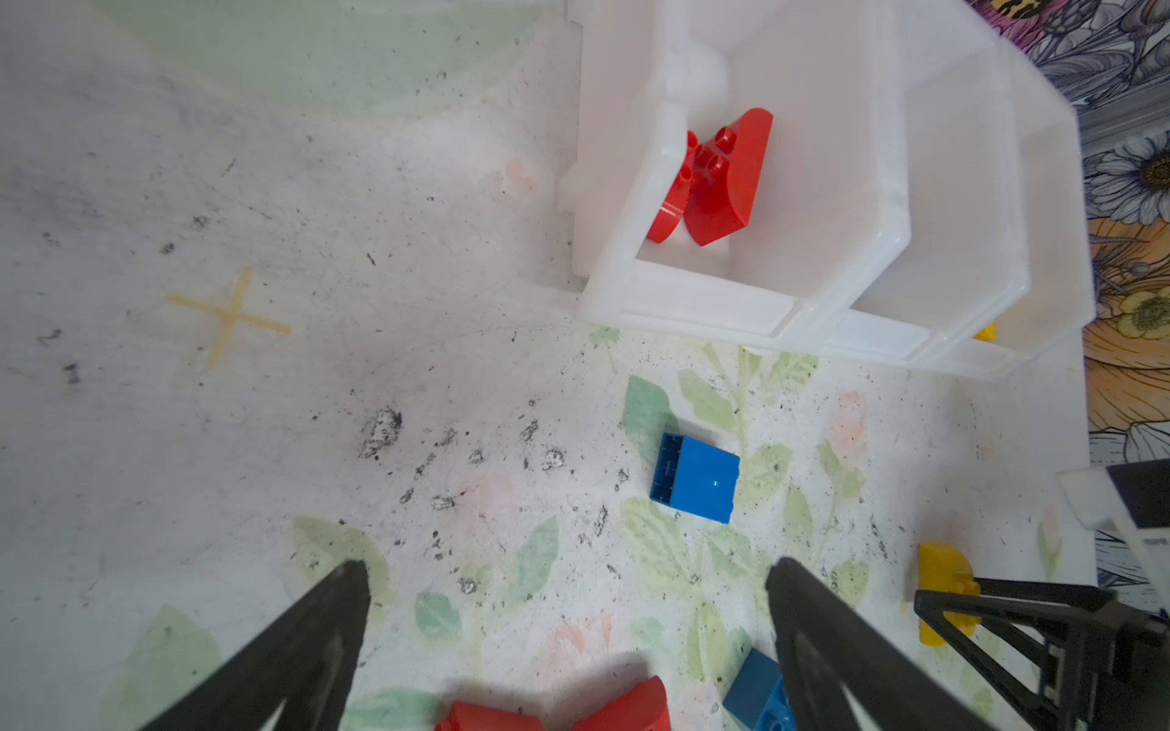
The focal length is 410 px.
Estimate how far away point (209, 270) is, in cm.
12.9
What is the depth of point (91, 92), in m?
0.12
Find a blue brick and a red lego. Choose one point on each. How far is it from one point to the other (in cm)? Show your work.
Blue brick: pixel (696, 473), depth ≈ 18.9 cm
Red lego: pixel (729, 158), depth ≈ 19.4 cm
Gap across the image ≈ 13.9 cm
Depth gap = 19.4 − 18.9 = 0.5 cm
Distance = √(gap across the image² + depth gap²) = √(13.9² + 0.5²) = 13.9 cm
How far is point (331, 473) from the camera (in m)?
0.14
